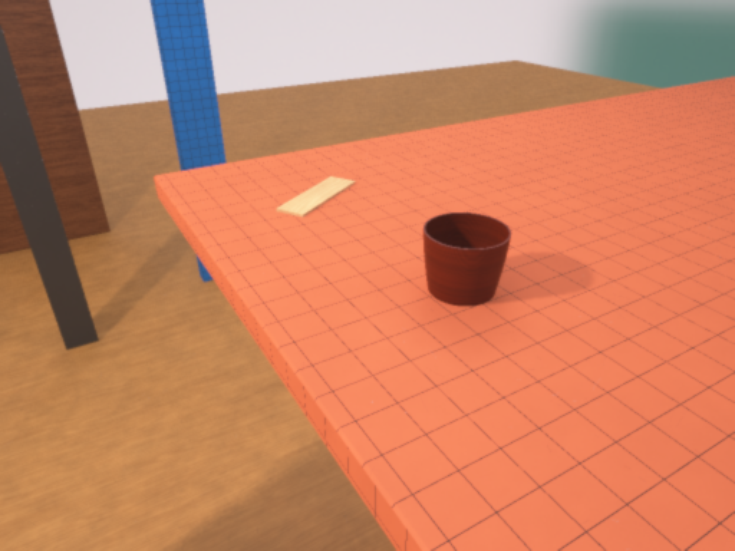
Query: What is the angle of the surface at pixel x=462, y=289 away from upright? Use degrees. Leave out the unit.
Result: 8
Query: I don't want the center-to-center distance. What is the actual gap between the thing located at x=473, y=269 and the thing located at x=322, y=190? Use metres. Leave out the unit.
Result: 0.168
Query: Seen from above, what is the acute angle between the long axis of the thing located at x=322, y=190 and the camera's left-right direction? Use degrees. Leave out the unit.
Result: 62
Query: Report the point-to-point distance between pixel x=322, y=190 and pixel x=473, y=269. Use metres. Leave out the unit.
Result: 0.271
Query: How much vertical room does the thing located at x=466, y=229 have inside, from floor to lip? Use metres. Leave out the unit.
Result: 0.049
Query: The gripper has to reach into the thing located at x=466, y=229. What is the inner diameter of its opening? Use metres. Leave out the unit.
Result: 0.062
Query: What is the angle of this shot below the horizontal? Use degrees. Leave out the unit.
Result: 30
